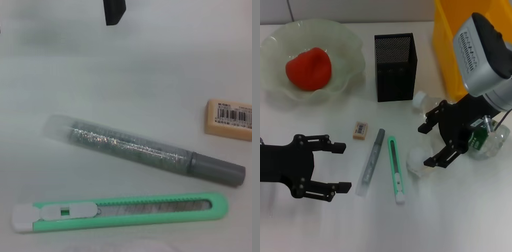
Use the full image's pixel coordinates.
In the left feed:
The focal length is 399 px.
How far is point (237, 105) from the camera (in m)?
0.271
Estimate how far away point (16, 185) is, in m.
0.259
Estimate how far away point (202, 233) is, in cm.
23.8
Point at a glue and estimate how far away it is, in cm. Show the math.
Pixel: (140, 150)
Opposite edges: (46, 123), (244, 179)
Apparent size = sqrt((244 - 46)^2 + (179 - 123)^2) = 206 px
Real size: about 13.2 cm
Depth = focal length * real size / apparent size = 399 * 13.2 / 206 = 25.6 cm
